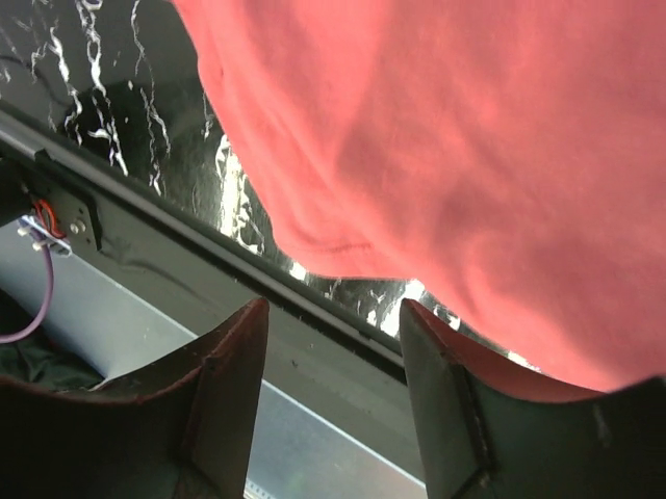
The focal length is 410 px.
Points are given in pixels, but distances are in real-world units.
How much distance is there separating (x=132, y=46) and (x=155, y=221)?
5.81 inches

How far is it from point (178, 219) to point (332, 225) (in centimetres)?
16.2

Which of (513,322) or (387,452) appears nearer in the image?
(513,322)

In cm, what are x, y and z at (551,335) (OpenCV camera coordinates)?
(8.6, 3.3, 16.3)

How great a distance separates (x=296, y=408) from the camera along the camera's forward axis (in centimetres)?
41.8

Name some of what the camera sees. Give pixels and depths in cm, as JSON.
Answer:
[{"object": "dark frame rail", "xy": [156, 260], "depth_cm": 37.6}]

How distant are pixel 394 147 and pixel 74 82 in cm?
25.6

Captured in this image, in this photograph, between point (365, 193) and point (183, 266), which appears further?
point (183, 266)

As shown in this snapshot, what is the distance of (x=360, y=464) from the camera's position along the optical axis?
425mm

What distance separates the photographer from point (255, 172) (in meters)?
0.234

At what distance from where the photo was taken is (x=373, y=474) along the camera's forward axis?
42.7 cm

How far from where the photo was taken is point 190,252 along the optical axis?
345mm

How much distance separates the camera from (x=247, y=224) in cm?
29.1

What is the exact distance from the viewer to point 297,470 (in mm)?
523

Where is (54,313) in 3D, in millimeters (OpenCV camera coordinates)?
(-427, 90, 609)

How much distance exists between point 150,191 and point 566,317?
300mm

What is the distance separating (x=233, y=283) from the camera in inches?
13.49

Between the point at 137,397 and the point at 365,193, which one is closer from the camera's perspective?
the point at 137,397
